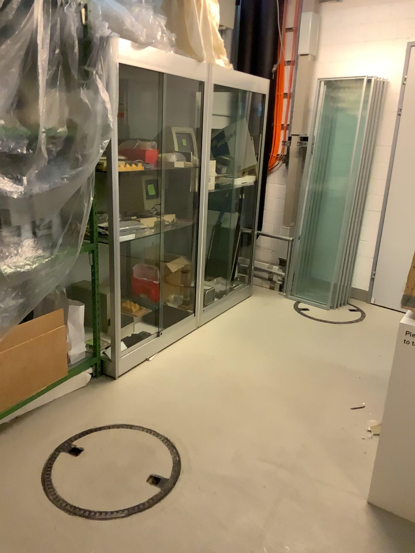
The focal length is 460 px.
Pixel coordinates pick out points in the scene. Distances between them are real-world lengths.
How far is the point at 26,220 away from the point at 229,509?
164 cm

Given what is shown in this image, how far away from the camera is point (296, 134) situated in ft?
15.8

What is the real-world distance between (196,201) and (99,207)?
4.02 ft

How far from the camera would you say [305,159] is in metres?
4.55

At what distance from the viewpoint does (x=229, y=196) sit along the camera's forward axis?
4430 millimetres

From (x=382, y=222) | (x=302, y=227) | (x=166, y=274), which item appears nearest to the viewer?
(x=166, y=274)

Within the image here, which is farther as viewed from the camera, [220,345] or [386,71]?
[386,71]

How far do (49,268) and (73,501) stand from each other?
43.2 inches

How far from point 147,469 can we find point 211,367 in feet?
3.53

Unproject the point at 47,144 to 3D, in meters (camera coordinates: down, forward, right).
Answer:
(-0.62, 2.27, -0.78)

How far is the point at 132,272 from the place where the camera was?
11.8 feet

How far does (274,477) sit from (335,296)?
2504 mm

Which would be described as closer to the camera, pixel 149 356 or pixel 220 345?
pixel 149 356

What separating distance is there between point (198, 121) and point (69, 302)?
5.79 ft

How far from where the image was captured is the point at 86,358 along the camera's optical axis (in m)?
2.88

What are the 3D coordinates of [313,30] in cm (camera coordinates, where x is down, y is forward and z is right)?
(-233, 447, 104)

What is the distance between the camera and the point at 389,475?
1968 mm

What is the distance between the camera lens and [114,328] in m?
2.90

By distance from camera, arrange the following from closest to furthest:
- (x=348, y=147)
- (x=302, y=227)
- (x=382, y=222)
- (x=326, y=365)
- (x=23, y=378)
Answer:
(x=23, y=378) → (x=326, y=365) → (x=348, y=147) → (x=382, y=222) → (x=302, y=227)

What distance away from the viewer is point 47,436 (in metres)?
2.38

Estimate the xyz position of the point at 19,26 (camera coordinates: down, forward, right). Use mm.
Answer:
(-1144, 2150, -875)

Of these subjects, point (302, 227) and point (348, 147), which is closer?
point (348, 147)

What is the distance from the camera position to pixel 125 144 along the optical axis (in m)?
2.96
